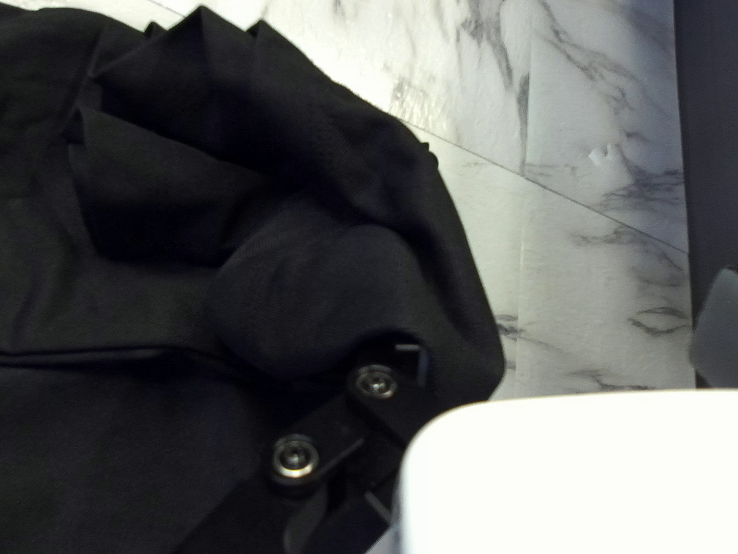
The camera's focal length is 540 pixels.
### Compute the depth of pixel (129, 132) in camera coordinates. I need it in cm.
That's 17.7 centimetres.

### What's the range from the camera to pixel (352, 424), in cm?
It's roughly 10.0 centimetres from the lens.

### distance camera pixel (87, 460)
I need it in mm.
Pixel (87, 460) sits about 178 millimetres away.

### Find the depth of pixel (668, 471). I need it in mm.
Approximately 69 millimetres.

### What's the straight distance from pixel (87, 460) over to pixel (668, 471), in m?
Looks like 0.175 metres.

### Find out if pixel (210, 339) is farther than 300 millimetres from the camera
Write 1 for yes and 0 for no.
0

